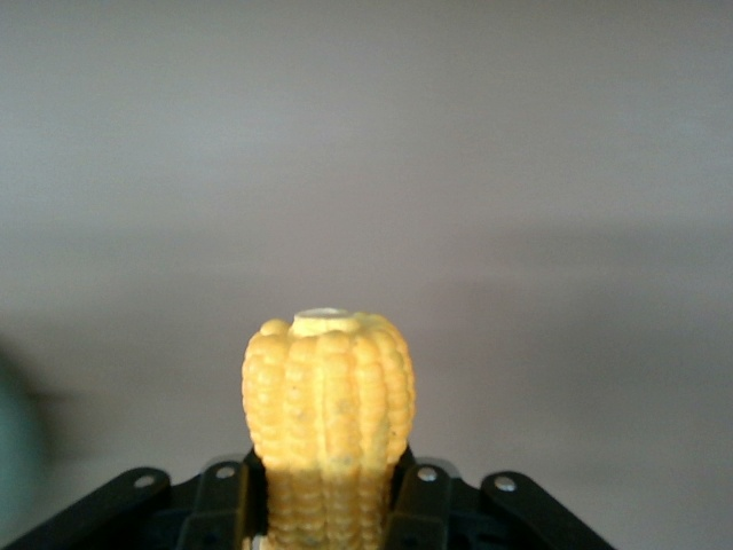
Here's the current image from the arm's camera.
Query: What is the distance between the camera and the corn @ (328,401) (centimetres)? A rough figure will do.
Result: That's 12 cm.
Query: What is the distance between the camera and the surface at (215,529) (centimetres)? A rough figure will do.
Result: About 9 cm from the camera.
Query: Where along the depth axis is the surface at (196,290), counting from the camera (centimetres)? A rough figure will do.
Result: Roughly 37 cm from the viewpoint.
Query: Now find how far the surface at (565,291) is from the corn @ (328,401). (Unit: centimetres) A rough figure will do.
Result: Approximately 26 cm.
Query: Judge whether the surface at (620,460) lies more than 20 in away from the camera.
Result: No
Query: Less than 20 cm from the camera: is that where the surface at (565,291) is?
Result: No
